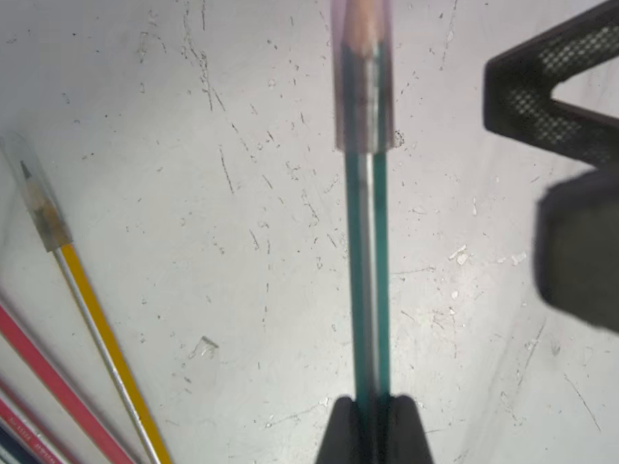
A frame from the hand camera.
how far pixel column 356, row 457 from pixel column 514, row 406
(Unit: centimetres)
I get 22.1 centimetres.

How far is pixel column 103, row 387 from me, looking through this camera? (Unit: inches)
Maybe 9.0 inches.

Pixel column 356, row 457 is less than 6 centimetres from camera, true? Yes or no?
no

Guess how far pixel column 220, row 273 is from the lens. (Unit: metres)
Maybe 0.229 metres.

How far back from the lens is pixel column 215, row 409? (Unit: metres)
0.236 metres.

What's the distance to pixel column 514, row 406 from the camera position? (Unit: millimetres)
The camera is 262 millimetres from pixel column 514, row 406.

